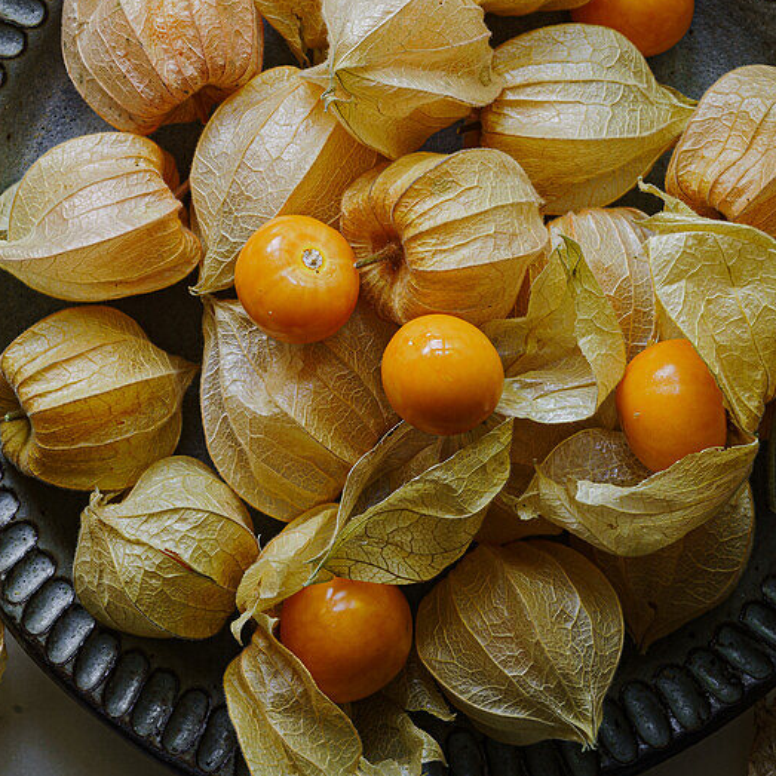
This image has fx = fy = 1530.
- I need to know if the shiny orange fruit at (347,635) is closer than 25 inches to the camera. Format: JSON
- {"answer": true}
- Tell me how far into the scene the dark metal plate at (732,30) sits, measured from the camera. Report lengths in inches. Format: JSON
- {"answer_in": 11.5}
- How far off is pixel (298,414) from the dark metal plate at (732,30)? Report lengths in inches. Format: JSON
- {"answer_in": 4.5}
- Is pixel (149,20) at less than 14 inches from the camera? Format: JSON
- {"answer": true}
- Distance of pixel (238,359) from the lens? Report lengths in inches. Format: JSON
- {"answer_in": 10.4}
